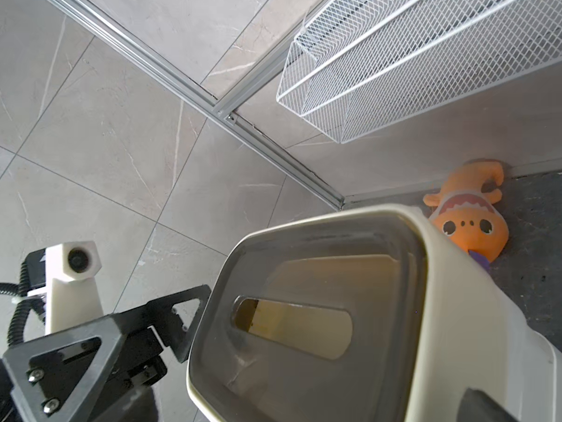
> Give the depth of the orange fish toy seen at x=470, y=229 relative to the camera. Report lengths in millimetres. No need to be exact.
462
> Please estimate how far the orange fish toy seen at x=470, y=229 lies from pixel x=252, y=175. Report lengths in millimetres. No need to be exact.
533
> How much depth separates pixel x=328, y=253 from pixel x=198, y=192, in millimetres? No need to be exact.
603
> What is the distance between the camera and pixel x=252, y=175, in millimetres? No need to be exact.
832
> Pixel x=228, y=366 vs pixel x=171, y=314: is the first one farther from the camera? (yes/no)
no
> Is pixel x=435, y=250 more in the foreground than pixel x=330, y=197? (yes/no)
yes
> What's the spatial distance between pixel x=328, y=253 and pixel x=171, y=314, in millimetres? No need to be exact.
206
